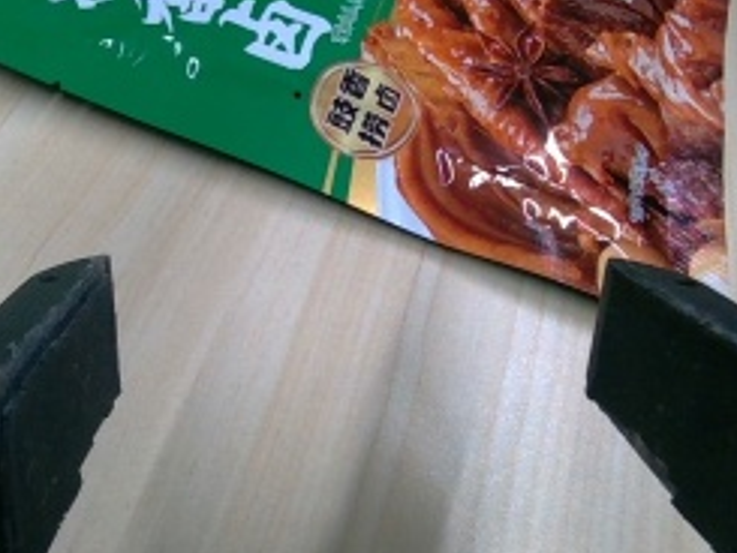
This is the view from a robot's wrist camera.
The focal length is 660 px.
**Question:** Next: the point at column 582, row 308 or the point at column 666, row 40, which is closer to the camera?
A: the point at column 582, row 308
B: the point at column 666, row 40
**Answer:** A: the point at column 582, row 308

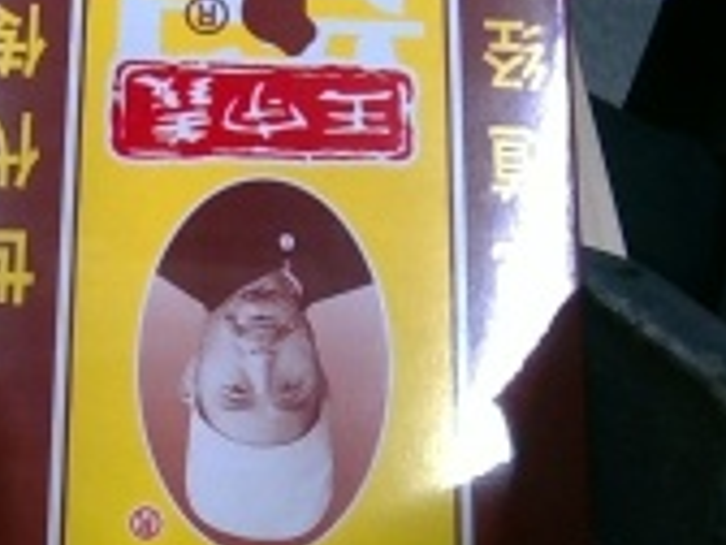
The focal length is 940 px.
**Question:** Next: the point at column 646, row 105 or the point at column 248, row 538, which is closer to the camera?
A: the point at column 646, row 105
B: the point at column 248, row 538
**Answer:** B: the point at column 248, row 538

